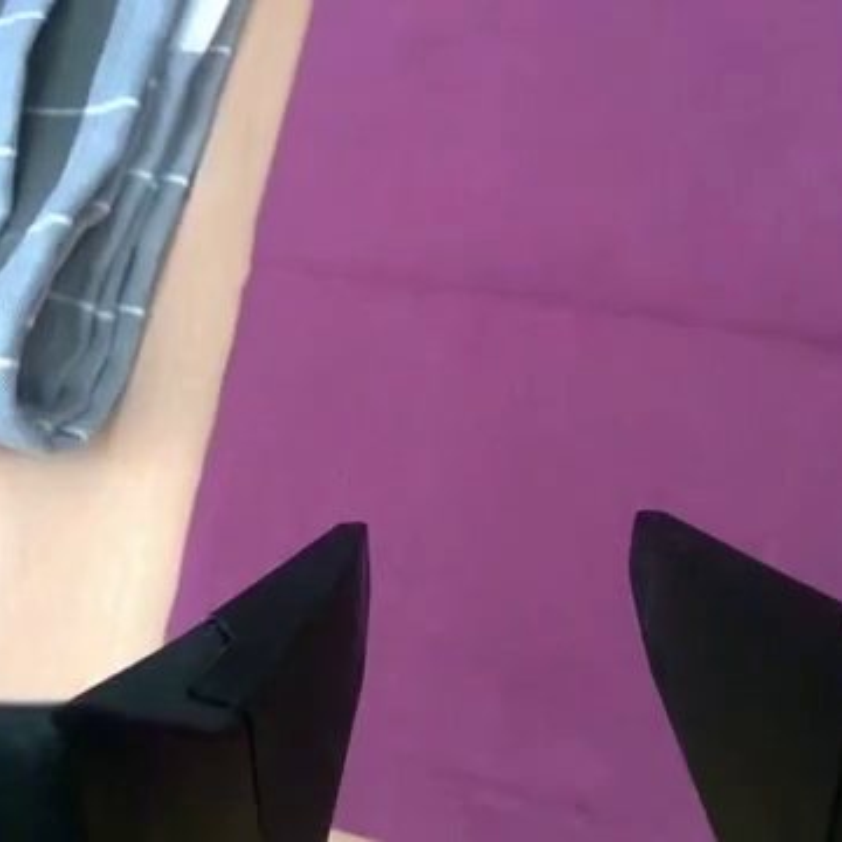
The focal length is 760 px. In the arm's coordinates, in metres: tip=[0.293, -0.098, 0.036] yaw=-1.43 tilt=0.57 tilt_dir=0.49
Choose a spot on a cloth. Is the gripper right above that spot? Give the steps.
Cloth: at (494, 550)
Where the gripper would land: (531, 563)
Gap right in the image ≈ -0.008 m
Gap up in the image ≈ 0.003 m
Image right, in the arm's axes = (cos(yaw), sin(yaw)) = (cos(-1.43), sin(-1.43)) = (0.140, -0.990)
Image up, in the arm's axes = (-sin(yaw), cos(yaw)) = (0.990, 0.140)
Move = gap right × image right + gap up × image up = -0.008 × (0.140, -0.990) + 0.003 × (0.990, 0.140) = (0.002, 0.008) m
Target = tip + move = (0.293, -0.098) + (0.002, 0.008) = (0.295, -0.090) m
Distance to move = √(0.002² + 0.008²) = 0.008 m
Lined up (within 0.02 m)? 0.008 < 0.02, so yes
